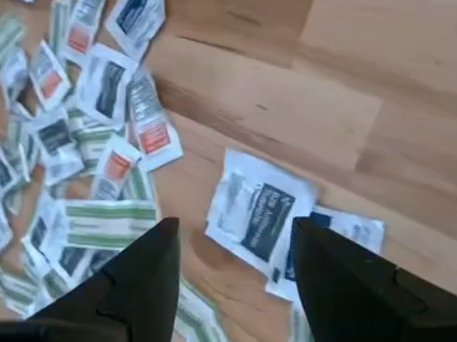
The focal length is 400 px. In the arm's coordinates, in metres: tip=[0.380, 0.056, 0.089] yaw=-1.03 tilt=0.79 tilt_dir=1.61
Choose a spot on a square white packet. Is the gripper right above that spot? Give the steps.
Square white packet: at (255, 215)
Spot straight below the gripper: (366, 203)
Offset right in the picture ≈ -0.055 m
Offset up in the picture ≈ -0.010 m
Picture right, in the arm's axes = (cos(yaw), sin(yaw)) = (cos(-1.03), sin(-1.03)) = (0.515, -0.857)
Picture up, in the arm's axes = (-sin(yaw), cos(yaw)) = (0.857, 0.515)
Move = offset right · picture right + offset up · picture up = -0.055 · (0.515, -0.857) + (-0.010) · (0.857, 0.515) = (-0.037, 0.042) m
Target = tip + move = (0.380, 0.056) + (-0.037, 0.042) = (0.343, 0.098) m
Distance to move = √((-0.037)² + 0.042²) = 0.056 m
Lined up (within 0.02 m)? 0.056 ≥ 0.02, so no
